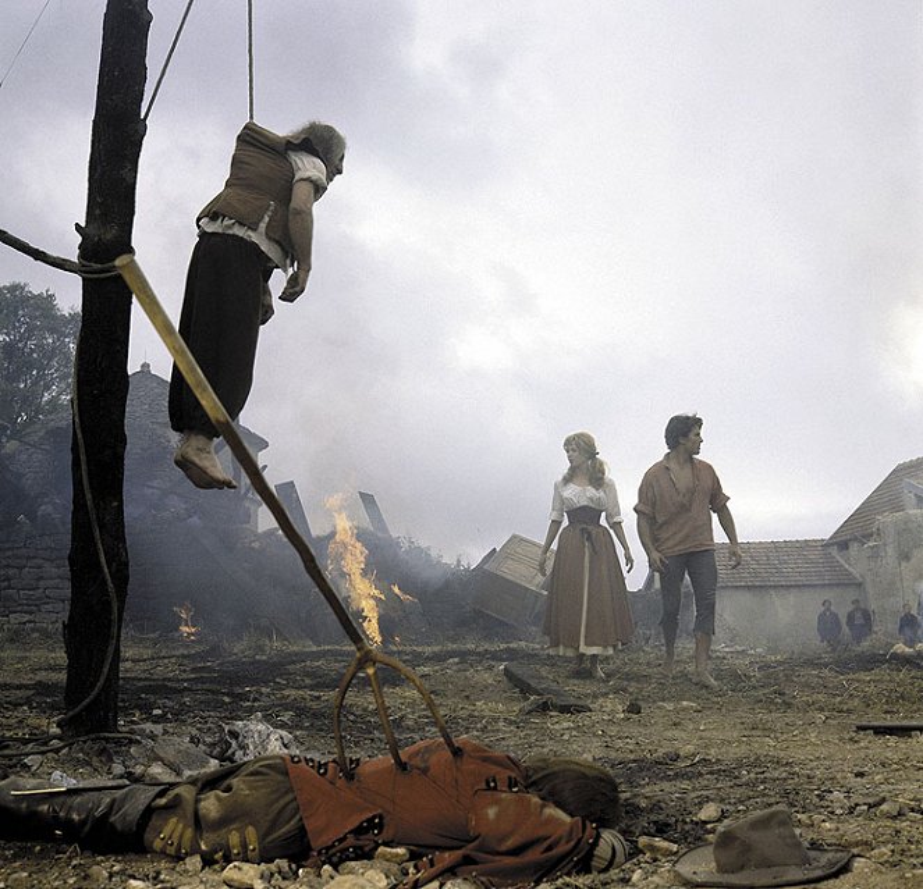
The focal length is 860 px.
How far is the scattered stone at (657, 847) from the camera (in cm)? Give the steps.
Opposite edges: (636, 842), (679, 852)
Actual size ≈ 12.1 cm
Apparent size = √((679 − 636)² + (852 − 842)²) = 44 px
Distance = focal length × actual size ÷ apparent size = 860 × 12.1 ÷ 44 = 236.5 cm
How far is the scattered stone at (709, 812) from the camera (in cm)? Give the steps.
Opposite edges: (696, 814), (723, 814)
Actual size ≈ 8.3 cm
Apparent size = 723 − 696 = 27 px
Distance = focal length × actual size ÷ apparent size = 860 × 8.3 ÷ 27 = 264.4 cm
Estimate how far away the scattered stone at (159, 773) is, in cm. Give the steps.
Opposite edges: (143, 775), (179, 776)
Actual size ≈ 14.5 cm
Apparent size = √((179 − 143)² + (776 − 775)²) = 36 px
Distance = focal length × actual size ÷ apparent size = 860 × 14.5 ÷ 36 = 346.4 cm
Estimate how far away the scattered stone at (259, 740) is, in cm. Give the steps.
Opposite edges: (221, 755), (296, 743)
Actual size ≈ 36.5 cm
Apparent size = √((296 − 221)² + (755 − 743)²) = 76 px
Distance = focal length × actual size ÷ apparent size = 860 × 36.5 ÷ 76 = 413.0 cm
